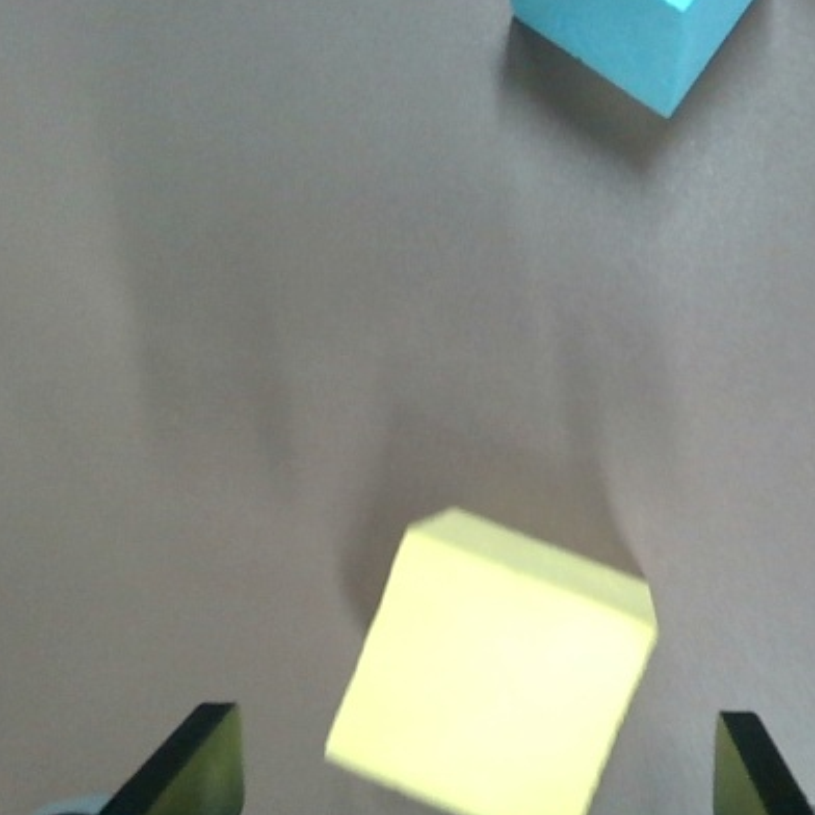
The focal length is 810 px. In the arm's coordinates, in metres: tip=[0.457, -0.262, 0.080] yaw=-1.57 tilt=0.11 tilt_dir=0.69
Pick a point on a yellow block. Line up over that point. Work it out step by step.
Yellow block: pixel (508, 647)
Going straight down, the gripper lands at: (496, 707)
Gap right in the image ≈ 0.003 m
Gap up in the image ≈ 0.015 m
Image right, in the arm's axes = (cos(yaw), sin(yaw)) = (cos(-1.57), sin(-1.57)) = (0.001, -1.000)
Image up, in the arm's axes = (-sin(yaw), cos(yaw)) = (1.000, 0.001)
Move = gap right × image right + gap up × image up = 0.003 × (0.001, -1.000) + 0.015 × (1.000, 0.001) = (0.015, -0.003) m
Target = tip + move = (0.457, -0.262) + (0.015, -0.003) = (0.472, -0.265) m
Distance to move = √(0.015² + (-0.003)²) = 0.015 m
Lined up already (within 0.02 m)? 0.015 < 0.02, so yes
